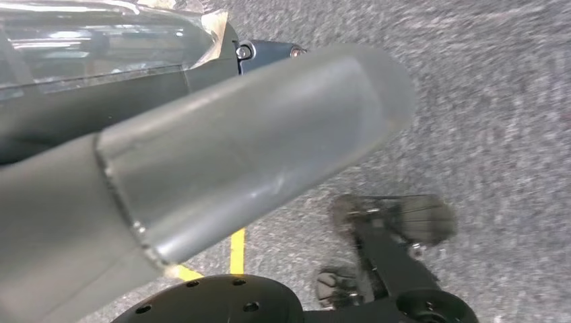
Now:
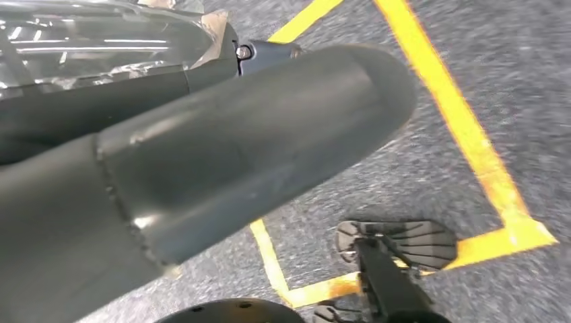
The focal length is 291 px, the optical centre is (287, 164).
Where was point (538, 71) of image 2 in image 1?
[521, 99]
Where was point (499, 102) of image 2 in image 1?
[483, 125]
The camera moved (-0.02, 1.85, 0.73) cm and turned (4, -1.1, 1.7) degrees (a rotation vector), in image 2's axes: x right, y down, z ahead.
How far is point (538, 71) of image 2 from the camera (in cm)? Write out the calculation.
Same point in image 1: (521, 99)
Lens distortion: small
Without the rotation = (521, 99) rotated by (-4, 1.1, -1.7) degrees = (525, 112)
Disparity in y = 112 - 71 = 41 px
Pixels from centre = 112 - 164 = -52 px
Depth = (focal length * move down - pixels from centre * move ahead) / disparity = (291 * 1.85 - (-52) * 0.73) / 41 = (538.35 - (-37.96)) / 41 = 576.31 / 41 = 14.1 cm
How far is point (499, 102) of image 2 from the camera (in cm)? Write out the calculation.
Same point in image 1: (483, 125)
Lens distortion: small
Without the rotation = (483, 125) rotated by (-4, 1.1, -1.7) degrees = (489, 139)
Disparity in y = 139 - 102 = 37 px
Pixels from centre = 139 - 164 = -25 px
Depth = (focal length * move down - pixels from centre * move ahead) / disparity = (291 * 1.85 - (-25) * 0.73) / 37 = (538.35 - (-18.25)) / 37 = 556.6 / 37 = 15.0 cm
